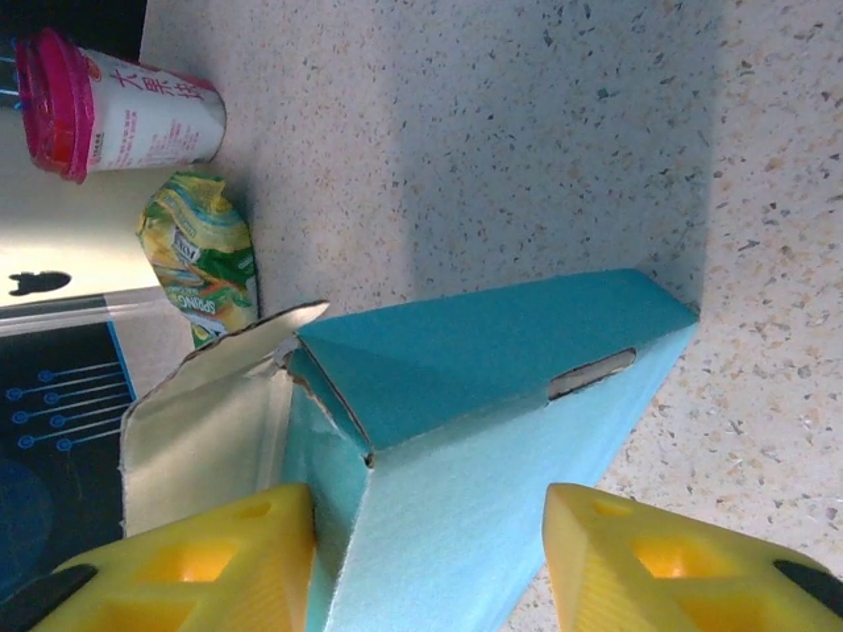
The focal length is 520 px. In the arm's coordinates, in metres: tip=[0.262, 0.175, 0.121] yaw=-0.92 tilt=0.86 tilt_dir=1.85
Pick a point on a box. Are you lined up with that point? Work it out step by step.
Box: at (474, 396)
Where the gripper would land if it went straight down: (431, 512)
Gap right in the image: about 0.008 m
Gap up in the image: about 0.023 m
Image right, in the arm's axes = (cos(yaw), sin(yaw)) = (cos(-0.92), sin(-0.92)) = (0.606, -0.796)
Image up, in the arm's axes = (-sin(yaw), cos(yaw)) = (0.796, 0.606)
Move = gap right * image right + gap up * image up = 0.008 * (0.606, -0.796) + 0.023 * (0.796, 0.606) = (0.023, 0.008) m
Target = tip + move = (0.262, 0.175) + (0.023, 0.008) = (0.285, 0.183) m
Distance to move = sqrt(0.023^2 + 0.008^2) = 0.024 m
Lined up (within 0.02 m)? 0.024 >= 0.02, so no
